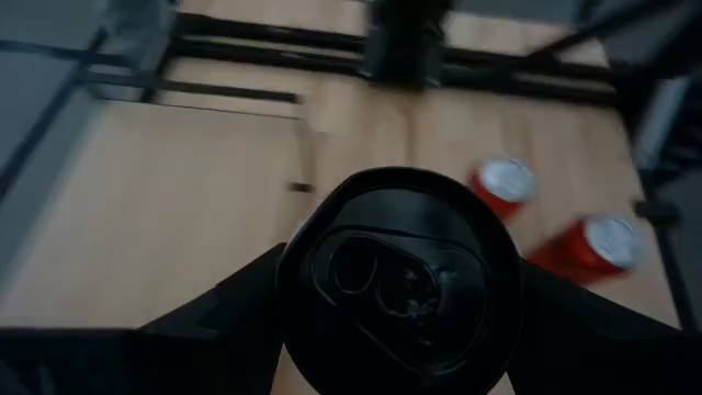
Depth estimate for the spot at (x=167, y=105), please. In millimetres, please. Number only.
349
Which is more close to camera, the spot at (x=454, y=23) or the spot at (x=86, y=222)?
spot at (x=86, y=222)
Estimate the distance between the camera and the spot at (x=170, y=123). In millimetres, please. Number only.
339
Does the spot at (x=111, y=377) lie farther from the camera than the spot at (x=89, y=140)? Return a boolean.
False
How much distance separates the camera from the spot at (x=290, y=130) (millimetres)? Number only.
342
Between the spot at (x=111, y=377) and the spot at (x=86, y=222), what's the distance (millimetres)? Number only.
322
What is the Euclidean distance between the spot at (x=290, y=130) and the spot at (x=170, y=123) (millimetres)? Number only.
115
